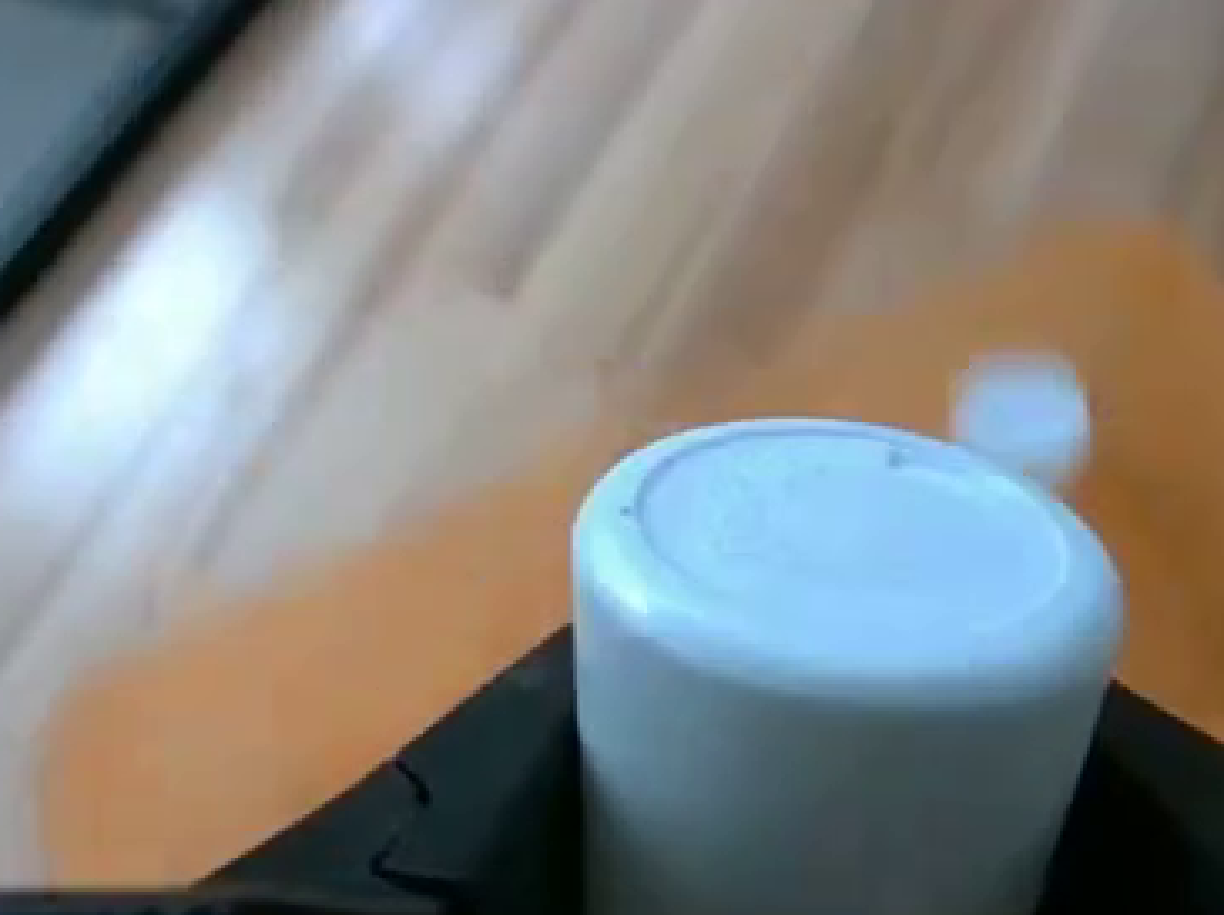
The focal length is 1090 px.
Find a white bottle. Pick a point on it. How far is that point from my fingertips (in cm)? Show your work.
Where the fingertips would meet: at (809, 688), depth ≈ 11.0 cm
White bottle: at (846, 591), depth ≈ 7.4 cm
Ahead = object depth - fingertip depth = 7.4 - 11.0 = -3.6 cm
Right of the fingertips ≈ -0.1 cm
Down from the fingertips ≈ -1.3 cm
Total distance = √(ahead² + right² + down²) = √((-3.6)² + (-0.1)² + (-1.3)²) = 3.8 cm
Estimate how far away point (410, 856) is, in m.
0.062
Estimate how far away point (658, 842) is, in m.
0.077
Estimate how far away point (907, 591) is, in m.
0.074
